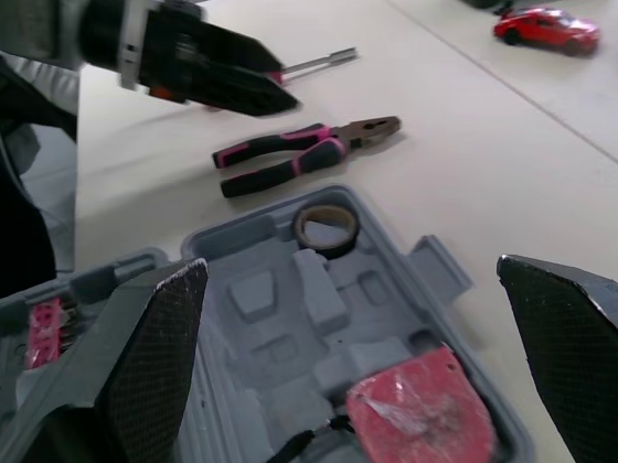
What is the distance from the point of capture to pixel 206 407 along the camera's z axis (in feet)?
0.673

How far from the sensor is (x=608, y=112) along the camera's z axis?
0.338 meters

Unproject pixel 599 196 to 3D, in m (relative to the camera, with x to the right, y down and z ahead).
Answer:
(0.192, -0.023, 0.279)

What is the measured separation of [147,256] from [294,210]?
0.322 ft

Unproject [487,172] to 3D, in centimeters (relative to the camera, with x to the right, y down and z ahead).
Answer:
(12.9, -4.2, 30.9)

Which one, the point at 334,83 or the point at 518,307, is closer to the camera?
the point at 518,307

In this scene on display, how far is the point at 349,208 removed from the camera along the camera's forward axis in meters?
0.291

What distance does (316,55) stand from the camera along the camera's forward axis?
1.537 feet

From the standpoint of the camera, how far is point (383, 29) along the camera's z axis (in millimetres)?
494

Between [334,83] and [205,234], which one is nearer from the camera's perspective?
[205,234]

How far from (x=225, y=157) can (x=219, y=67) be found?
0.081 m

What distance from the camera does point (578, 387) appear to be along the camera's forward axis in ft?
0.238

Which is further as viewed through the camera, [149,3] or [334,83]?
[334,83]

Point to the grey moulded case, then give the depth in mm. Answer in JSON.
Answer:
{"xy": [281, 346], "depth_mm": 234}

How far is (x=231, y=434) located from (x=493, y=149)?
268mm

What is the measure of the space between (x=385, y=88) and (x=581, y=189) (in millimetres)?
194

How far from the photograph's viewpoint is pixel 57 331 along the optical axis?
0.251 meters

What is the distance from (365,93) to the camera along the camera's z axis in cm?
40.3
